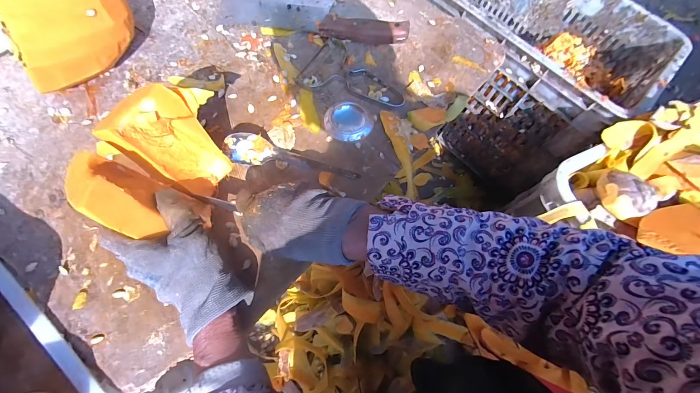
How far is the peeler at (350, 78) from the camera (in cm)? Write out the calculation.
Edges: (296, 77), (404, 101)
Actual span across the line of sight ≈ 15.5 cm
Span in pixels = √((404 − 296)² + (101 − 77)²) = 111 px
Focal length ≈ 300 px
Distance = focal length × actual span ÷ span in pixels = 300 × 15.5 ÷ 111 = 41.9 cm
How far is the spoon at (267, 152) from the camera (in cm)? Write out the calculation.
Edges: (229, 158), (360, 175)
Actual span across the line of sight ≈ 15.9 cm
Span in pixels = √((360 − 229)² + (175 − 158)²) = 132 px
Distance = focal length × actual span ÷ span in pixels = 300 × 15.9 ÷ 132 = 36.1 cm
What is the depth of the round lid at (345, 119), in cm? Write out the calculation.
Edges: (323, 121), (373, 121)
Actual span across the line of sight ≈ 6.6 cm
Span in pixels = 373 − 323 = 50 px
Distance = focal length × actual span ÷ span in pixels = 300 × 6.6 ÷ 50 = 39.6 cm
